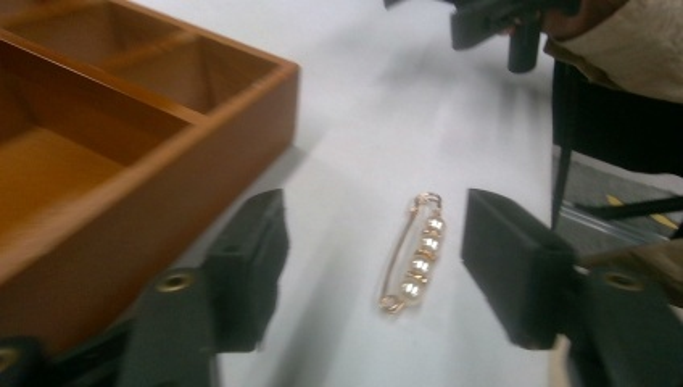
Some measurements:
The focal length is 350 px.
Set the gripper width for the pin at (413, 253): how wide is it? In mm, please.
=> I'd say 20 mm.
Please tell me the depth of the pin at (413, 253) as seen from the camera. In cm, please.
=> Somewhere near 17 cm.
